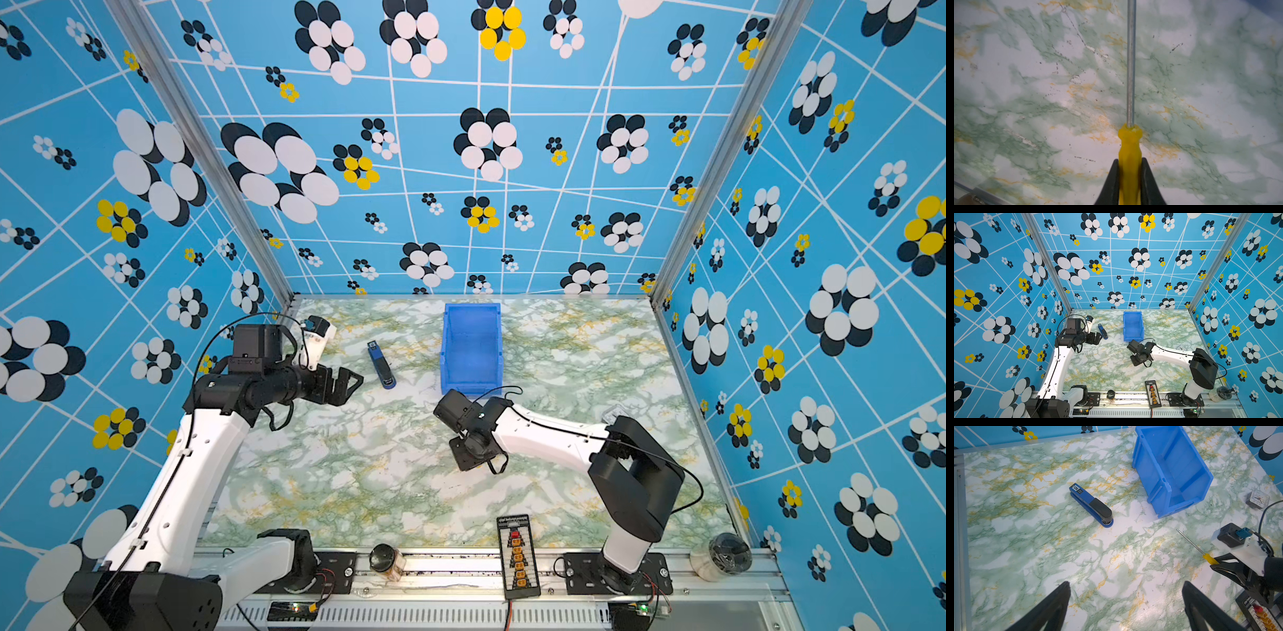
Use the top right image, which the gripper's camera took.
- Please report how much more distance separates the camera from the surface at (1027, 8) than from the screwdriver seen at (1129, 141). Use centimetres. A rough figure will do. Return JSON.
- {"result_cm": 4}
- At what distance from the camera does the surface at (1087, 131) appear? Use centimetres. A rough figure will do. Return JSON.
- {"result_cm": 14}
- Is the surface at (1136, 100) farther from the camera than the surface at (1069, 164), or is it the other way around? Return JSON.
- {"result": "surface at (1069, 164)"}
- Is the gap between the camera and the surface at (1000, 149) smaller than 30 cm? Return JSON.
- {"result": true}
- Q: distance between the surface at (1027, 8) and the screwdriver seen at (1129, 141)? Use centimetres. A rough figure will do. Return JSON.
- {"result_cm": 16}
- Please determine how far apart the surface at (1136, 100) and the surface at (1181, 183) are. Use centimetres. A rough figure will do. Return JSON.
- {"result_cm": 12}
